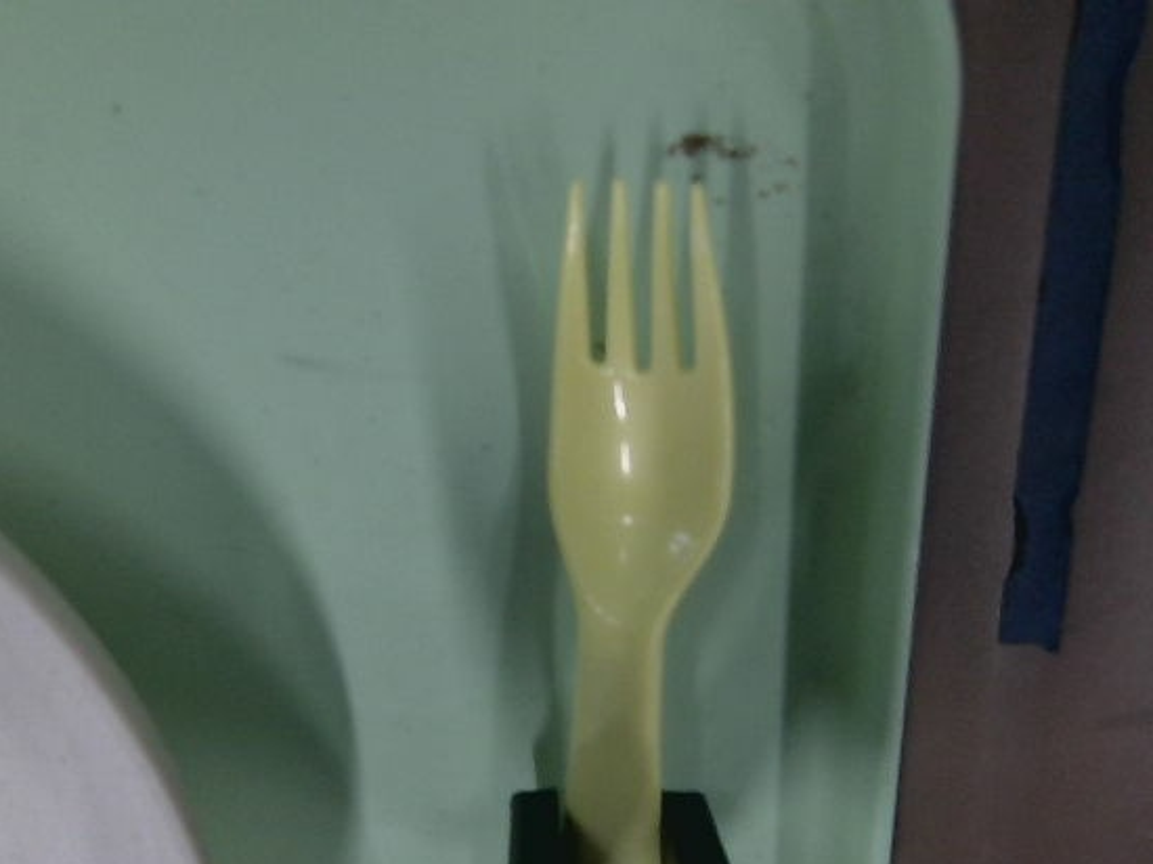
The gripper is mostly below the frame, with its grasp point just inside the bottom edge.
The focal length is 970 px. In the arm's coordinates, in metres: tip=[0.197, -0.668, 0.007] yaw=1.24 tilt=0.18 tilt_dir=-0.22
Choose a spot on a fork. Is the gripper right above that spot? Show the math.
Fork: at (642, 435)
Where the gripper would land: (610, 861)
Offset right in the picture ≈ 0.003 m
Offset up in the picture ≈ 0.073 m
Picture right, in the arm's axes = (cos(yaw), sin(yaw)) = (cos(1.24), sin(1.24)) = (0.325, 0.946)
Picture up, in the arm's axes = (-sin(yaw), cos(yaw)) = (-0.946, 0.325)
Move = offset right * picture right + offset up * picture up = 0.003 * (0.325, 0.946) + 0.073 * (-0.946, 0.325) = (-0.068, 0.027) m
Target = tip + move = (0.197, -0.668) + (-0.068, 0.027) = (0.129, -0.641) m
Distance to move = sqrt((-0.068)^2 + 0.027^2) = 0.073 m
Lined up (within 0.02 m)? 0.073 >= 0.02, so no
